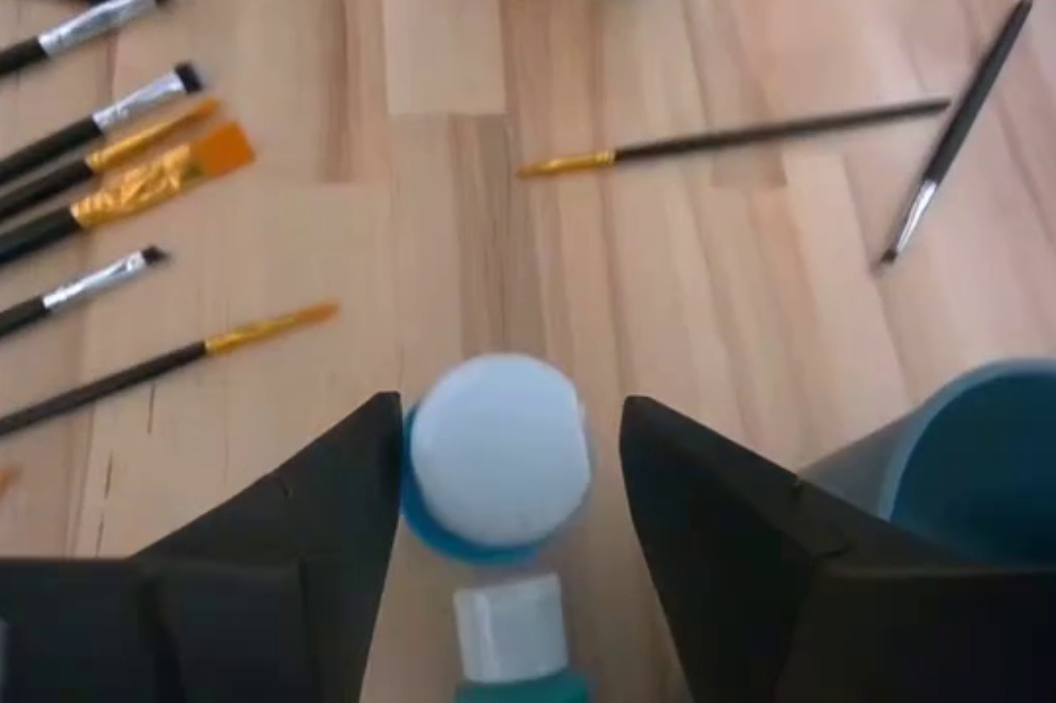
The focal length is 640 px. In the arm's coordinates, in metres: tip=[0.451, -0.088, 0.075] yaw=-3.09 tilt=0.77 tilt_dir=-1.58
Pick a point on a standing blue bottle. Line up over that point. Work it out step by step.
Standing blue bottle: at (497, 474)
Spot straight below the gripper: (523, 460)
Error right in the picture ≈ -0.006 m
Error up in the picture ≈ -0.006 m
Picture right, in the arm's axes = (cos(yaw), sin(yaw)) = (cos(-3.09), sin(-3.09)) = (-0.999, -0.052)
Picture up, in the arm's axes = (-sin(yaw), cos(yaw)) = (0.052, -0.999)
Move = error right · picture right + error up · picture up = -0.006 · (-0.999, -0.052) + (-0.006) · (0.052, -0.999) = (0.006, 0.006) m
Target = tip + move = (0.451, -0.088) + (0.006, 0.006) = (0.457, -0.082) m
Distance to move = √(0.006² + 0.006²) = 0.008 m
Lined up to begin with (within 0.02 m)? 0.008 < 0.02, so yes
